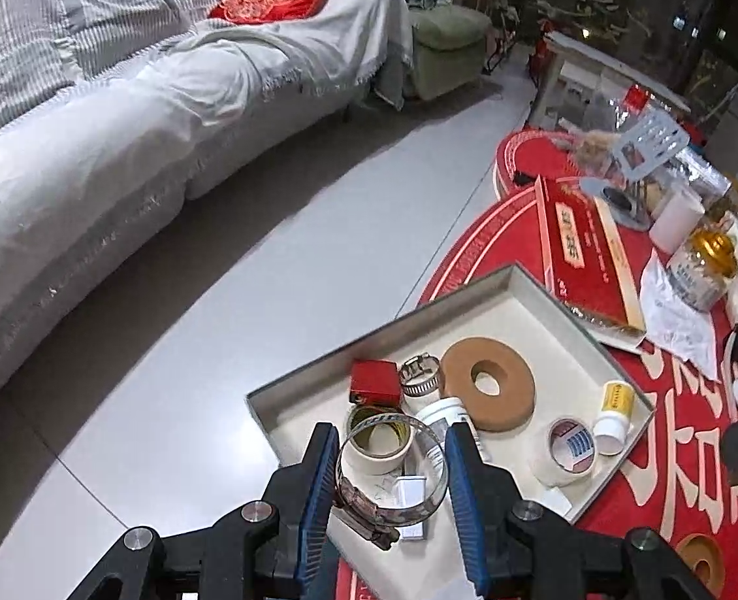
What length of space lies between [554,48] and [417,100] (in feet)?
2.277

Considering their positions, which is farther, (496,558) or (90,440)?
(90,440)

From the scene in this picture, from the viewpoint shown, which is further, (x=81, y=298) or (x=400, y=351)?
(x=81, y=298)

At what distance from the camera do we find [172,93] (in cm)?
67.7

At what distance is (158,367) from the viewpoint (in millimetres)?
759

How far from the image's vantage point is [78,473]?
580mm

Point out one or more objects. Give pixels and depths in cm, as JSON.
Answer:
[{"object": "tray", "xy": [329, 359], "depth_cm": 29.3}]

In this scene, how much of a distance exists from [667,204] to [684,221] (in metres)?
0.053

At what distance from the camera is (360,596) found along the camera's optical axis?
0.209 metres

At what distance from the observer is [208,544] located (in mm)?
62

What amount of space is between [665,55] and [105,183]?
13.734 feet

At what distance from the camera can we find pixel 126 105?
612mm

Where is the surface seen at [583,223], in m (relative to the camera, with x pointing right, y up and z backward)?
(0.290, 0.109, -0.486)

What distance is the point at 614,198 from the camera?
1.952ft

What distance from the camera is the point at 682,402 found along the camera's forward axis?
340 mm

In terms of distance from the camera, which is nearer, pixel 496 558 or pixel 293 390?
pixel 496 558

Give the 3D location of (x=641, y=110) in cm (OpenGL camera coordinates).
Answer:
(52.5, 38.9, -59.3)

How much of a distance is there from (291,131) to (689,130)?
11.788 feet
